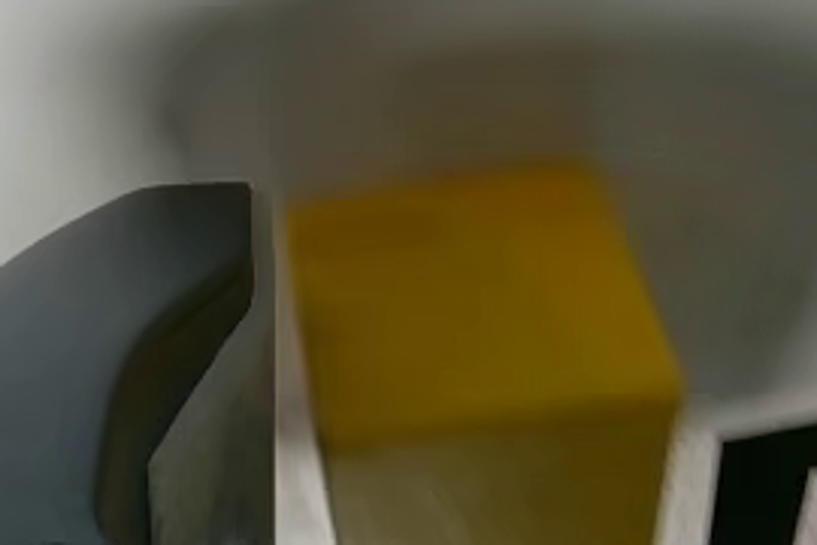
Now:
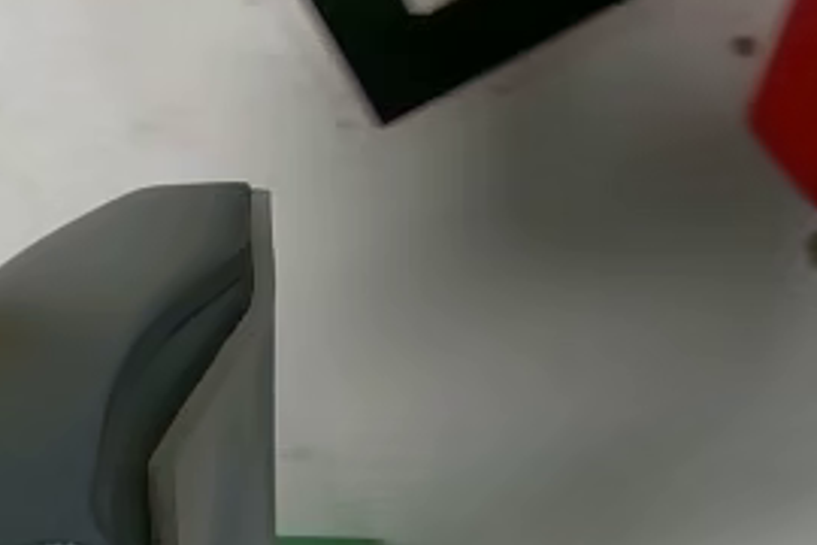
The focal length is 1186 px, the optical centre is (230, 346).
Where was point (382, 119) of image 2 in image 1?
out of view
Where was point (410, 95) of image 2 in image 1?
out of view
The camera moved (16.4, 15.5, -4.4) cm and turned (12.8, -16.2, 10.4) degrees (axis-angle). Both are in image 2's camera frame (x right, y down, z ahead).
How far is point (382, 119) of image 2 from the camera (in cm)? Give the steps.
In image 1: out of view, so can't triangulate
Depth by eye ≈ 25.0 cm
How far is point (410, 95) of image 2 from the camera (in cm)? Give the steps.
In image 1: out of view, so can't triangulate
Depth by eye ≈ 24.6 cm
